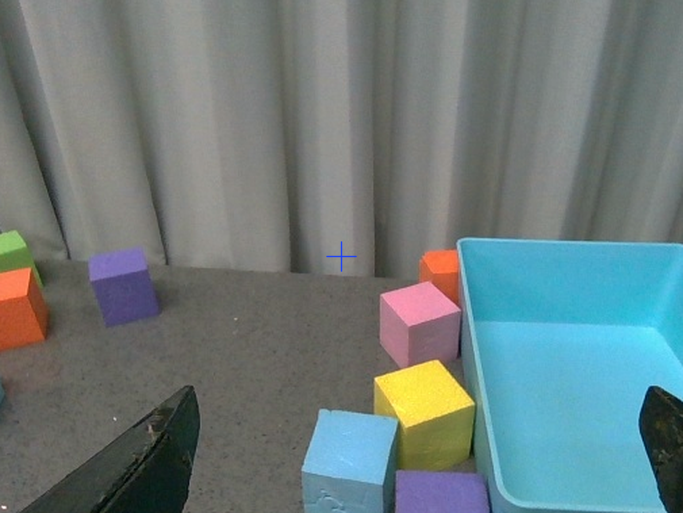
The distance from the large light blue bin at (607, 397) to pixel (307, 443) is 28.1 cm.
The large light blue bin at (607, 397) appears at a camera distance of 48.6 cm.
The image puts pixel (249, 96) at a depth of 61.1 cm.
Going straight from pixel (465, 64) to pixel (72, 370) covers 51.9 cm.
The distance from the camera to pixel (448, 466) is 42.6 cm.
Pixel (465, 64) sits 58.3 cm from the camera.
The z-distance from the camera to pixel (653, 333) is 57.0 cm.
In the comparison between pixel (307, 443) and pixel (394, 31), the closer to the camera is pixel (307, 443).
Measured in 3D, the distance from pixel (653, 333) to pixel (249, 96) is 51.7 cm.
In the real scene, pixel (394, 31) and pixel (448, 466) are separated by 46.3 cm, point to point.
